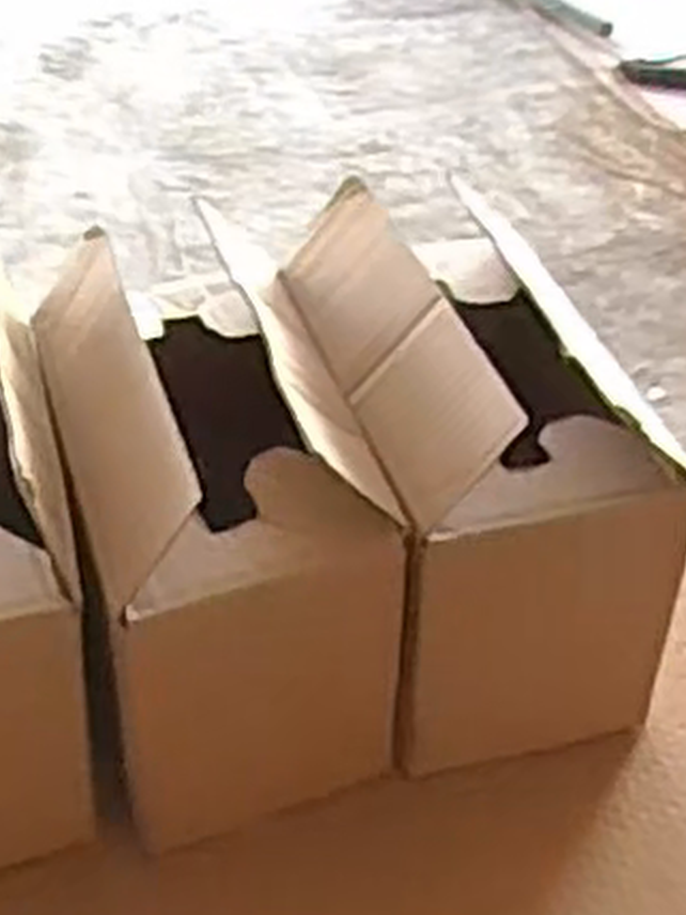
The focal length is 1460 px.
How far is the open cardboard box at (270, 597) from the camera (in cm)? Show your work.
Edge pixels: (95, 233), (218, 836)
Physical span ≈ 30.1 cm
Span in the image = sqrt((218 - 95)^2 + (836 - 233)^2) = 615 px
Distance from the camera = focal length * physical span / span in the image = 1460 * 30.1 / 615 = 71.5 cm
